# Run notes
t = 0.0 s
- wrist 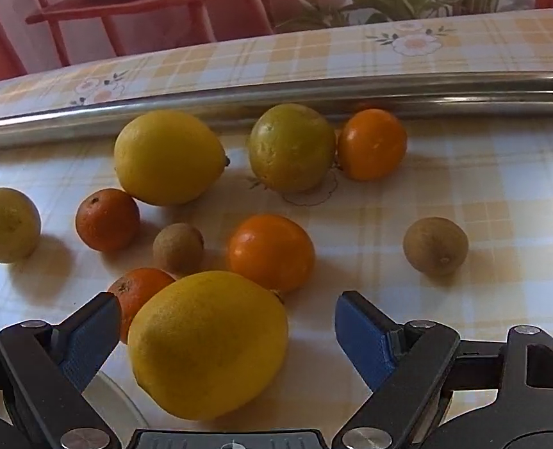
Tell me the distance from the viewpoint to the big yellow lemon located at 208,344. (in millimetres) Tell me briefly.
Around 140 mm.
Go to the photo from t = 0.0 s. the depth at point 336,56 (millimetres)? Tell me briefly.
About 361 mm.
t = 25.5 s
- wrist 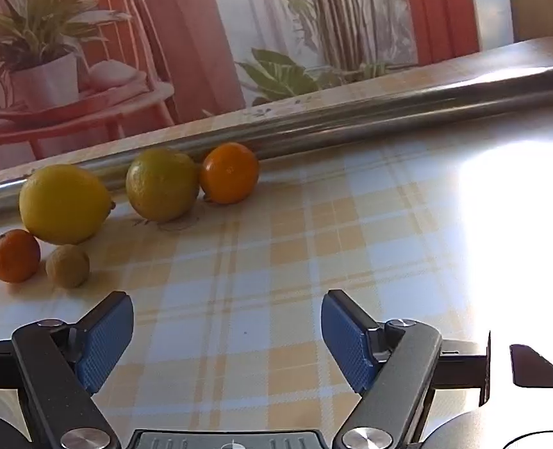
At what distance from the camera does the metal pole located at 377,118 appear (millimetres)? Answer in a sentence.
The depth is 323 mm.
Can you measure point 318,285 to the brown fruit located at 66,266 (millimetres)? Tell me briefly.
Estimated: 142 mm.
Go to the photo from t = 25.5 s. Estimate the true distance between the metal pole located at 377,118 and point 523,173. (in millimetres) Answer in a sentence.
My estimate is 110 mm.
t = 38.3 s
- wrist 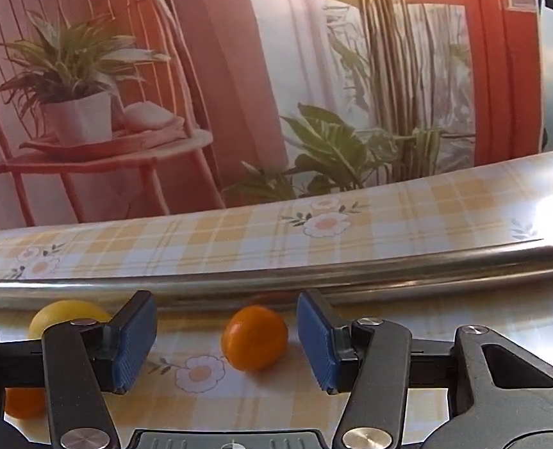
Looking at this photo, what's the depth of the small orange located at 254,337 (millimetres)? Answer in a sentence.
It's about 265 mm away.
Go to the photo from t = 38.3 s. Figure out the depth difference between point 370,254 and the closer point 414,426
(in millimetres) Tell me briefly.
Around 142 mm deeper.
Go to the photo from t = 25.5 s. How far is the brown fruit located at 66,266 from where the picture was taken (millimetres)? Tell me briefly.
Roughly 257 mm from the viewpoint.
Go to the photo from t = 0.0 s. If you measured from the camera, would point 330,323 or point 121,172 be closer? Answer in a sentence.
Point 330,323 sits closer.
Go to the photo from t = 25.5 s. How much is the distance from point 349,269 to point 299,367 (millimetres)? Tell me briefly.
Around 61 mm, point to point.
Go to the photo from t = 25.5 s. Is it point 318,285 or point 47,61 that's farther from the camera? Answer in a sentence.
I'd go with point 47,61.
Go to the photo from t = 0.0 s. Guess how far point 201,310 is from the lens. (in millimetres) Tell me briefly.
Depth: 143 mm.
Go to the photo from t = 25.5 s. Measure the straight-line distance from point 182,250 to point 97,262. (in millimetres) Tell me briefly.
Best guess: 57 mm.
